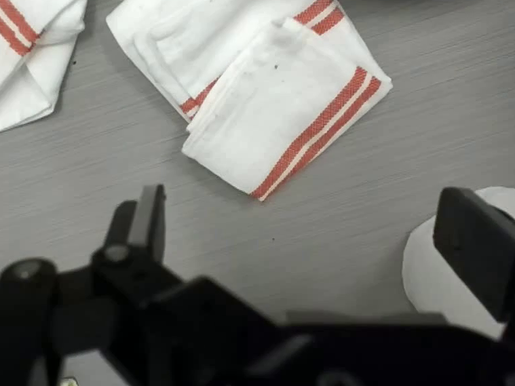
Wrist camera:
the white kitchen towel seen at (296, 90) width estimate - 6 in
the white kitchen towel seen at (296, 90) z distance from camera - 16 in
